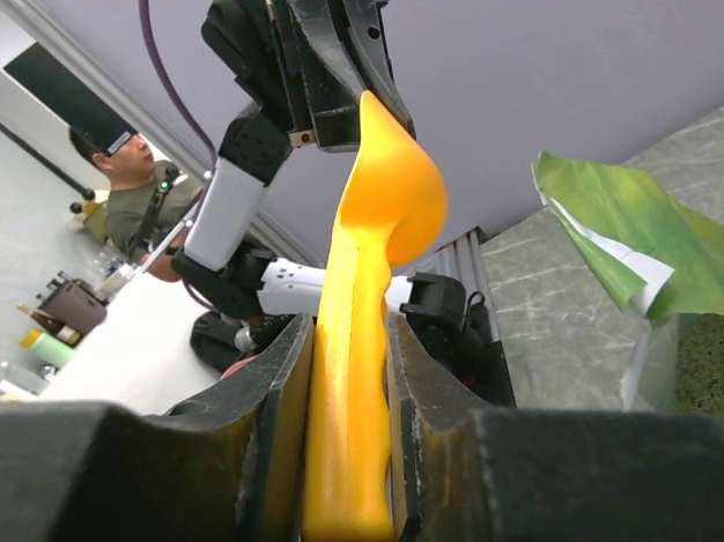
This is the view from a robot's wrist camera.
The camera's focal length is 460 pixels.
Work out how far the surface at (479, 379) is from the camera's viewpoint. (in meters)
0.59 m.
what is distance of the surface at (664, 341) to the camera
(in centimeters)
27 cm.
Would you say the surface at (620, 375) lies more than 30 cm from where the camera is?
Yes.
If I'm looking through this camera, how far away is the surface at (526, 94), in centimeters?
68 cm.
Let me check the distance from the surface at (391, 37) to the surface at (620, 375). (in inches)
21 in.
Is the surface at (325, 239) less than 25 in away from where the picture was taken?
No.
